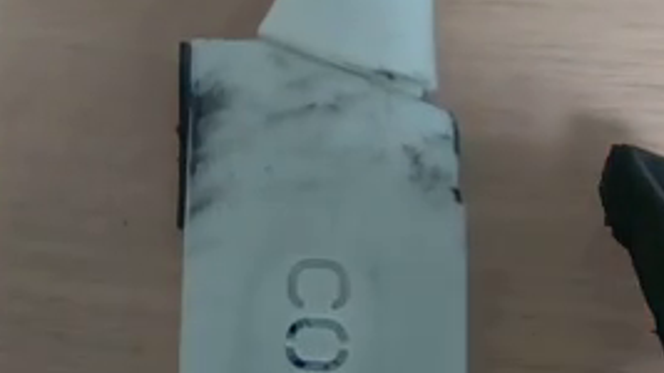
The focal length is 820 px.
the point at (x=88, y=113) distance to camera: 0.144 meters
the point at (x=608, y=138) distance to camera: 0.152 meters
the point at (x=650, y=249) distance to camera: 0.118 meters
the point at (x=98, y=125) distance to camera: 0.144 meters
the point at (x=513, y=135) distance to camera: 0.150 meters
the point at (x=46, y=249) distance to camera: 0.141 meters
